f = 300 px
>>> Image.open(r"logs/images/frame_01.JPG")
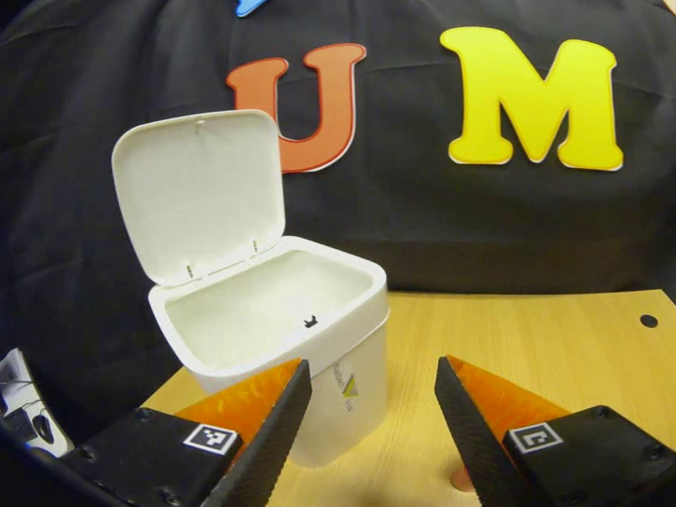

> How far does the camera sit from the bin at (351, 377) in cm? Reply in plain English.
Maybe 26.1cm.
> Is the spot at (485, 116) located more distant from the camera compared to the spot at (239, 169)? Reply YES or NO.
YES
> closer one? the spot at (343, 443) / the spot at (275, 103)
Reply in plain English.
Pretty sure it's the spot at (343, 443).
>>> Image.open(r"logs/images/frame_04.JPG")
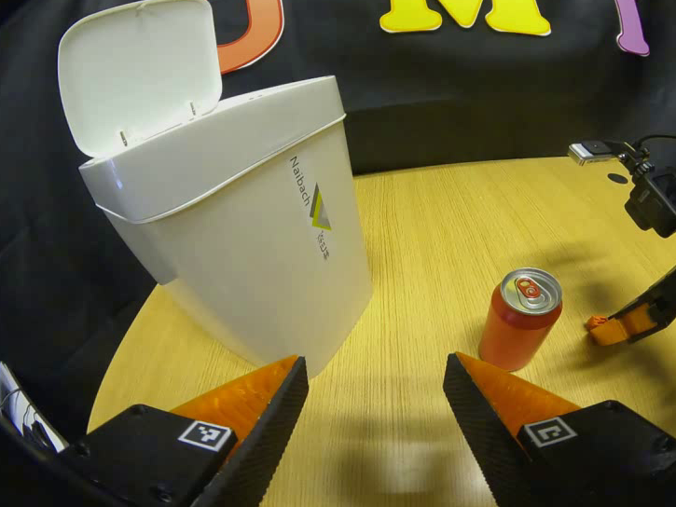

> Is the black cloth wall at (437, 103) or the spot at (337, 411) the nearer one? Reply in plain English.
The spot at (337, 411), it seems.
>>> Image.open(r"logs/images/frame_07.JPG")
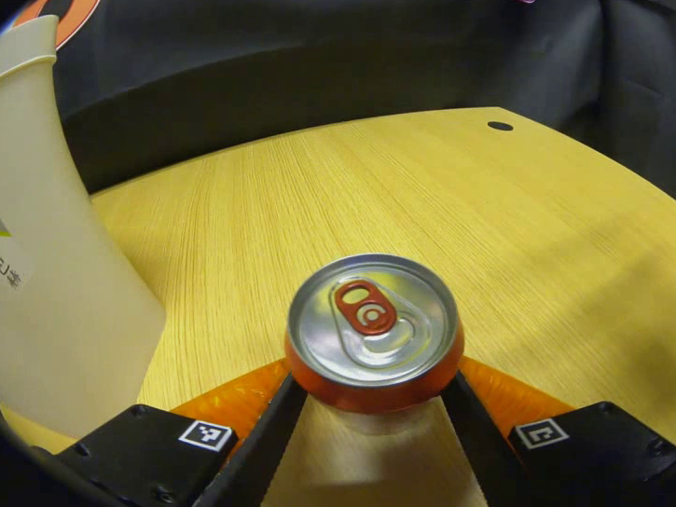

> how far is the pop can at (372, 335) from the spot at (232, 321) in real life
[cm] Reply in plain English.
Looks like 16.1cm.
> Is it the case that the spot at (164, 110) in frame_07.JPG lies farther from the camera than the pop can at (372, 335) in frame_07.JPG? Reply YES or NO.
YES
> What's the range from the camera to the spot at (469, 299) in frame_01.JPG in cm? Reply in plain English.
It's 60.6cm away.
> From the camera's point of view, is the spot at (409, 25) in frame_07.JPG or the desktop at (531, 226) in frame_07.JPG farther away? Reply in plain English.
The spot at (409, 25) in frame_07.JPG, by depth.
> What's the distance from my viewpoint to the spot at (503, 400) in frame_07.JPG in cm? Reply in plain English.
8.9cm, roughly.
